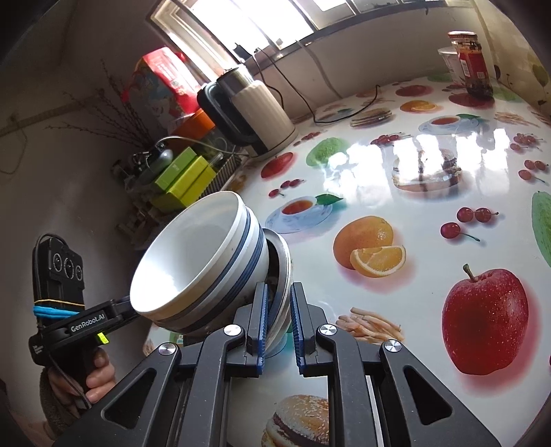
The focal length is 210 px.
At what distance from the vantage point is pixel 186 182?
0.538 metres

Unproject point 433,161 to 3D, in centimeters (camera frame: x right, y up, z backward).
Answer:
(19.6, 9.0, -19.7)

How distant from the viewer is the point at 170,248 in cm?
17.3

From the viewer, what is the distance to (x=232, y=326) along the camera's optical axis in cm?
8.2

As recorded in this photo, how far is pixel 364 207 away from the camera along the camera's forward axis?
8.90 inches

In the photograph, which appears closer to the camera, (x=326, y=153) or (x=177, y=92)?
(x=326, y=153)

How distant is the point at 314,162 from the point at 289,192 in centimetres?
7.4

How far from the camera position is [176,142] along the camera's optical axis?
0.578 meters

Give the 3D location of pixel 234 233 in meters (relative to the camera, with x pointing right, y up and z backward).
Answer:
(-0.022, 0.000, -0.113)

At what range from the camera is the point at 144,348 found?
30.8cm

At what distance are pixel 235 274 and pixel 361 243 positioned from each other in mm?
141

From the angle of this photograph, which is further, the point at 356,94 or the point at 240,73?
the point at 356,94

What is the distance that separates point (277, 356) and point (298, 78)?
69.2 centimetres

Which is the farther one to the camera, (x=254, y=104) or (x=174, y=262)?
(x=254, y=104)

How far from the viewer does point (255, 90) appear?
1.315ft

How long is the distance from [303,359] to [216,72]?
926mm

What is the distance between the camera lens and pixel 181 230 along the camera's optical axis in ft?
0.582
